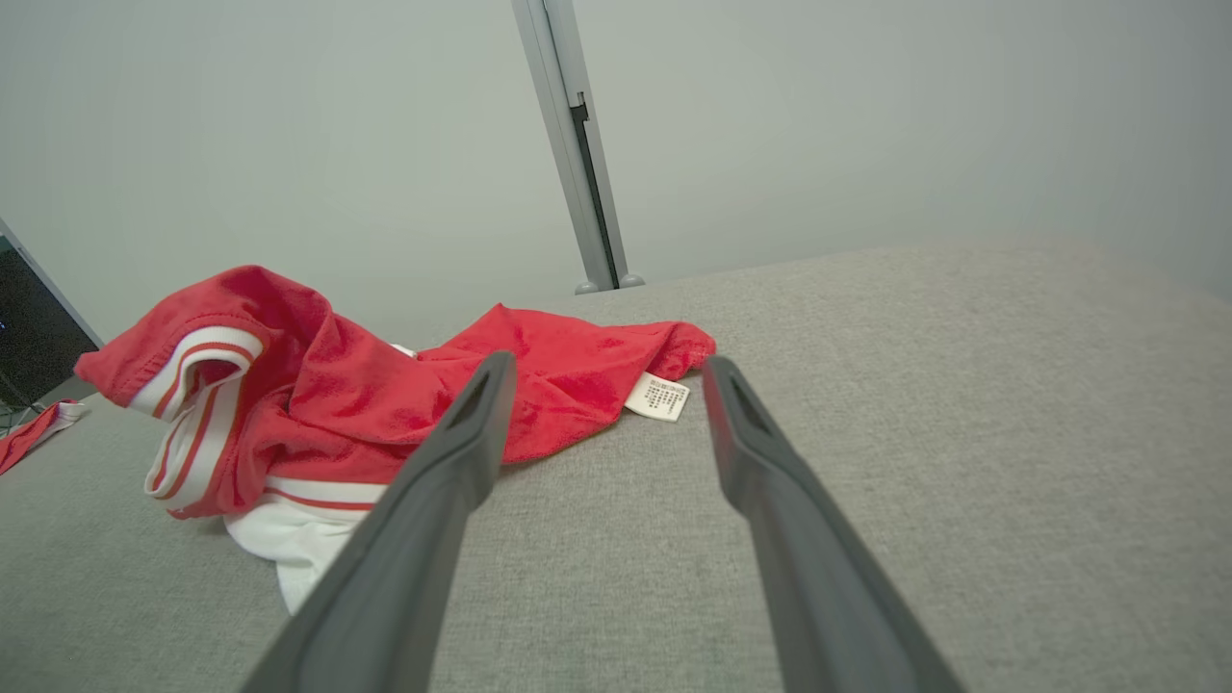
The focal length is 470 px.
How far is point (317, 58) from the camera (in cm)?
59.1
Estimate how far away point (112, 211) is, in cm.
72.7
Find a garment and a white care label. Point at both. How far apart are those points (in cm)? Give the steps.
Garment: pixel (301, 405), depth ≈ 22.1 cm
White care label: pixel (656, 397), depth ≈ 25.9 cm
Gap in the image plane ≈ 17.2 cm
Depth gap = 25.9 - 22.1 = 3.8 cm
Straight-line distance = √(gap in the image plane² + depth gap²) = √(17.2² + 3.8²) = 17.6 cm
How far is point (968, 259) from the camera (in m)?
0.346
